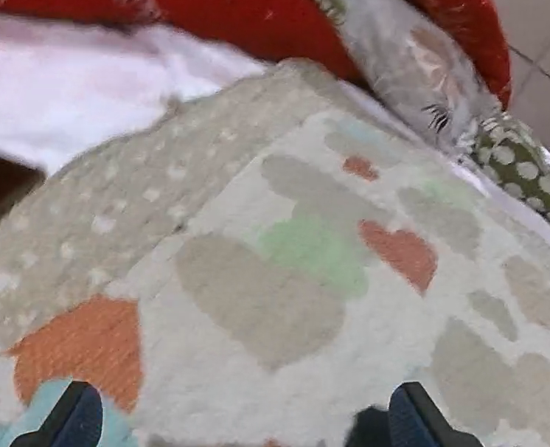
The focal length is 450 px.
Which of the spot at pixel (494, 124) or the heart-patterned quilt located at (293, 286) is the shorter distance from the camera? Should be the heart-patterned quilt located at (293, 286).
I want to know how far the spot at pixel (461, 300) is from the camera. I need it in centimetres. Depth: 42.2 centimetres.
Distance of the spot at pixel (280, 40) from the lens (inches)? It's about 26.8 inches away.
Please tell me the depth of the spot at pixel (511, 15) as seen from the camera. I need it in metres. About 1.763 metres.
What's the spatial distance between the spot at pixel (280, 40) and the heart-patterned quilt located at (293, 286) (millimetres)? My estimate is 482 millimetres.
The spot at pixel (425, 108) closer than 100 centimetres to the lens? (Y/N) Y
